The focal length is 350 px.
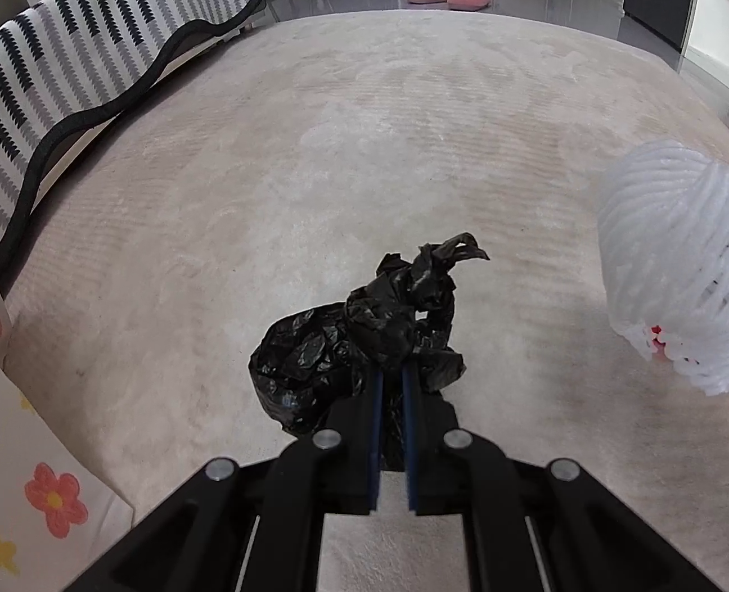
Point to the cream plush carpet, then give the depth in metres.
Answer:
[335, 148], 0.378 metres

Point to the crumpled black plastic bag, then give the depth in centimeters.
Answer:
(356, 338), 11.5 centimeters

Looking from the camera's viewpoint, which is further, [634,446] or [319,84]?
[319,84]

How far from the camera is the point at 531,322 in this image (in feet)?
0.76

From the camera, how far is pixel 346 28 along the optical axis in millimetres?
710

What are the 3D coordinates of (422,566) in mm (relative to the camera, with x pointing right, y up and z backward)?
(30, -162, -157)

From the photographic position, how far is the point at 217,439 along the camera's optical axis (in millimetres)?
218

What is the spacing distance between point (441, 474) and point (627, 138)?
20.10 inches

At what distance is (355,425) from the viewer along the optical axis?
3.30 inches

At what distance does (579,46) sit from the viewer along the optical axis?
0.55 meters

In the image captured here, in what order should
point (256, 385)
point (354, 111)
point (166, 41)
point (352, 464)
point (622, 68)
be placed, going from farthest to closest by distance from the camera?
point (166, 41), point (622, 68), point (354, 111), point (256, 385), point (352, 464)

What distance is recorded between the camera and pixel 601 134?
0.35 m

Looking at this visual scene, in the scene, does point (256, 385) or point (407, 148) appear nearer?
point (256, 385)

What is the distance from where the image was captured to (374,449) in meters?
0.07

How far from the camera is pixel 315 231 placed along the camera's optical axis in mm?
309

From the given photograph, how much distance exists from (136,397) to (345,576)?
0.713ft

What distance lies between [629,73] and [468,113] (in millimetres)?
517

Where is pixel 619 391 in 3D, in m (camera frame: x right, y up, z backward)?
(0.179, -0.070, -0.190)

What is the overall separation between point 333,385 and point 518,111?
0.45 metres
